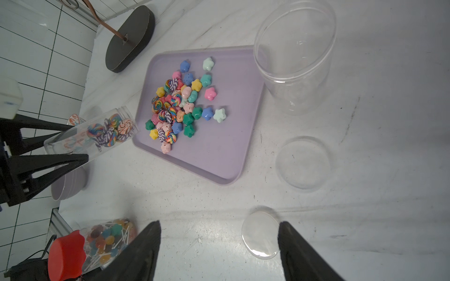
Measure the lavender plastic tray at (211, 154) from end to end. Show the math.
Real size: about 22.9 cm
Edge pixels: (183, 167), (212, 49)
Size in the image = sqrt((212 - 183)^2 + (167 - 49)^2) = 122 px
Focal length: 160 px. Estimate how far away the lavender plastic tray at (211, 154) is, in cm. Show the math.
Depth = focal length * real size / size in the image = 160 * 22.9 / 122 = 30.0 cm
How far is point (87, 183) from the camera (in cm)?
51.0
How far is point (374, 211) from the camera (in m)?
0.177
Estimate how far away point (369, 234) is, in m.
0.177
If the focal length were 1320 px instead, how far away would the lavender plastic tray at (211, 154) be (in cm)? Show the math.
Depth = focal length * real size / size in the image = 1320 * 22.9 / 122 = 247.8 cm
